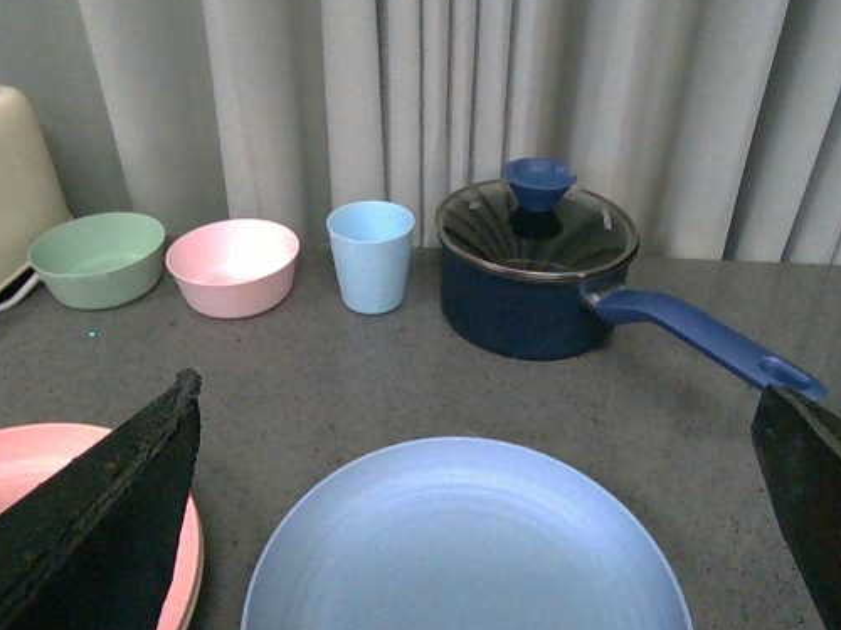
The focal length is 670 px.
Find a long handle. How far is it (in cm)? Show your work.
Pixel: (687, 321)
Opposite edges: (607, 294), (824, 390)
Size in the image = √((824 - 607)² + (390 - 294)²) = 237 px
Real size ≈ 15.3 cm
Depth = focal length × real size / size in the image = 670 × 15.3 / 237 = 43.3 cm
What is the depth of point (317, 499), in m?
0.383
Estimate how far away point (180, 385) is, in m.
0.095
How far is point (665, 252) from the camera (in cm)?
70.6
